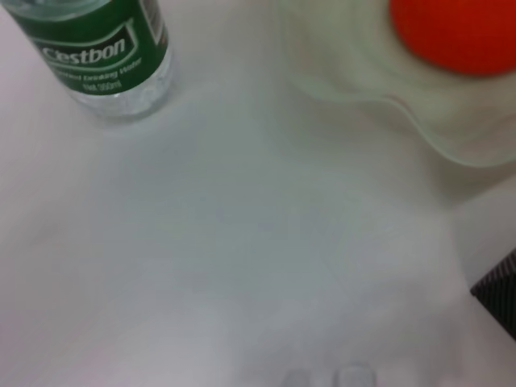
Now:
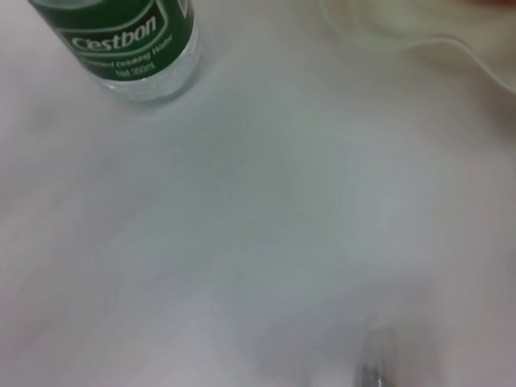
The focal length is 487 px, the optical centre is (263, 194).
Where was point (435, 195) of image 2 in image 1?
[368, 242]
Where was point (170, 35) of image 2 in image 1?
[139, 58]
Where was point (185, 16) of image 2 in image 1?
[156, 43]
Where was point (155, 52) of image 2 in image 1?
[122, 71]
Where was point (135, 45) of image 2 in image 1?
[103, 63]
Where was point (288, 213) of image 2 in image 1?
[228, 240]
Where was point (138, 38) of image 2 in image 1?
[106, 56]
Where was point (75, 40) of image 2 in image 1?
[45, 50]
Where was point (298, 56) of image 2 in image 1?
[262, 97]
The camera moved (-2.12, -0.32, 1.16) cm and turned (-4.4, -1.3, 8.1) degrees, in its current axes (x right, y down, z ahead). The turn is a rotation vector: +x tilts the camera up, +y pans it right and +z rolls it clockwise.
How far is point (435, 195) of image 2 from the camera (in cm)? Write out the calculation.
Match in image 1: (368, 242)
Lens distortion: small
Without the rotation = (368, 242) rotated by (4.4, 1.3, -8.1) degrees = (382, 189)
Disparity in x = 382 - 435 = -53 px
Pixels from centre = 382 - 263 = 119 px
Depth = (focal length × move right - pixels from centre × move ahead) / disparity = (487 × (-2.12) - 119 × 1.16) / (-53) = (-1032.44 - 138.04) / (-53) = -1170.48 / (-53) = 22.1 cm
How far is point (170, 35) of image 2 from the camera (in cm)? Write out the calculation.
Match in image 1: (139, 58)
Lens distortion: small
Without the rotation = (139, 58) rotated by (4.4, 1.3, -8.1) degrees = (127, 36)
Disparity in x = 127 - 170 = -43 px
Pixels from centre = 127 - 263 = -136 px
Depth = (focal length × move right - pixels from centre × move ahead) / disparity = (487 × (-2.12) - (-136) × 1.16) / (-43) = (-1032.44 - (-157.76)) / (-43) = -874.68 / (-43) = 20.3 cm
